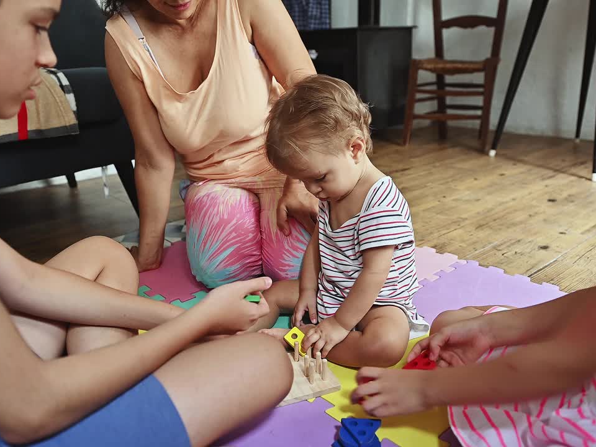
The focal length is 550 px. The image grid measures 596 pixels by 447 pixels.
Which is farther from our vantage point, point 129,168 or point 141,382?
point 129,168

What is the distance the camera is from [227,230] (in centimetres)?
128

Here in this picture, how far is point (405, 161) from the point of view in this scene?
2.58 m

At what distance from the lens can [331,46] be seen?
2943 millimetres

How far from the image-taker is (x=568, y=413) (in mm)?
605

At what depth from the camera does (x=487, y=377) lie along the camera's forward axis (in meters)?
0.57

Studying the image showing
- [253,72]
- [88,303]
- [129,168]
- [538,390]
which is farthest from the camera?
[129,168]

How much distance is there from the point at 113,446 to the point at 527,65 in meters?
3.10

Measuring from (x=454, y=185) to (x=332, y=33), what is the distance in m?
1.23

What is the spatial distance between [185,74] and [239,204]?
1.08 feet

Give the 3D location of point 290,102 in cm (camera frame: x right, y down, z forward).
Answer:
(-1, -21, 94)

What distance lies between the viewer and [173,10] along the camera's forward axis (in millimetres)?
1156

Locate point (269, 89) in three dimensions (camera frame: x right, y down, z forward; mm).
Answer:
(-68, -313, 1291)

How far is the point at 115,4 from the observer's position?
125 centimetres

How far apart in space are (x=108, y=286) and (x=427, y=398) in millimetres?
489

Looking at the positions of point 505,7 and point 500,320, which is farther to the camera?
point 505,7

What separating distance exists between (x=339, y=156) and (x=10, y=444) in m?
0.62

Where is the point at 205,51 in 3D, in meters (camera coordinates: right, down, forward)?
(-0.21, -0.40, 1.27)

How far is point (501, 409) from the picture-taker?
0.68 meters

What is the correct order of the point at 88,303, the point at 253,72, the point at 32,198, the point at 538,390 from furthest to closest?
the point at 32,198 > the point at 253,72 > the point at 88,303 > the point at 538,390

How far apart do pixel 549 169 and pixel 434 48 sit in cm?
143

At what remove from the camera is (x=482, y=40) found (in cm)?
320

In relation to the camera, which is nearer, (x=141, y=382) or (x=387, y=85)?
(x=141, y=382)
